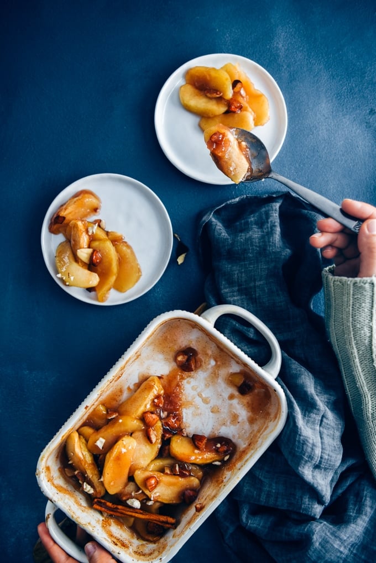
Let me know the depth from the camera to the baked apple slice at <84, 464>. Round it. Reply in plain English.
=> Relative to the camera, the baked apple slice at <84, 464> sits at a depth of 82 centimetres.
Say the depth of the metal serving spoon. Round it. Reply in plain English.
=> From the viewpoint of this photo, the metal serving spoon is 83 centimetres away.
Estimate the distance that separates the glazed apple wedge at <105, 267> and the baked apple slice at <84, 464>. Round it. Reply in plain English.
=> Measured in 3D, the distance from the glazed apple wedge at <105, 267> to the baked apple slice at <84, 464> is 24 centimetres.
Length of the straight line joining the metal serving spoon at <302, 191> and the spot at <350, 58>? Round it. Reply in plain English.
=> A string stretched from the metal serving spoon at <302, 191> to the spot at <350, 58> would measure 26 centimetres.
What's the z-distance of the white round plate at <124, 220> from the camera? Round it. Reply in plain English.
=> The range from the camera to the white round plate at <124, 220> is 92 centimetres.
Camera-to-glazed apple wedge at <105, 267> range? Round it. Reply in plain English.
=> The estimated depth of the glazed apple wedge at <105, 267> from the camera is 89 centimetres.
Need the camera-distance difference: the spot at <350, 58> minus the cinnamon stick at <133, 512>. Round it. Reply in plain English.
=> The distance from the camera to the spot at <350, 58> exceeds that to the cinnamon stick at <133, 512> by 14 centimetres.
